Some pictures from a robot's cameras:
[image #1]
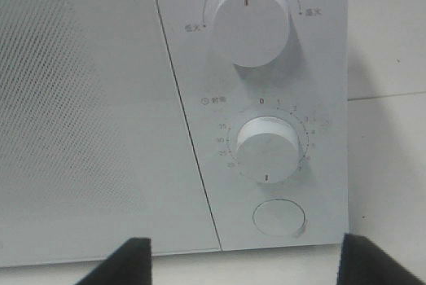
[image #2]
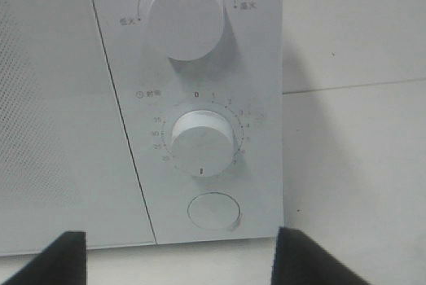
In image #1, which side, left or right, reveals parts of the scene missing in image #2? left
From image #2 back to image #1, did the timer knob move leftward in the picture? no
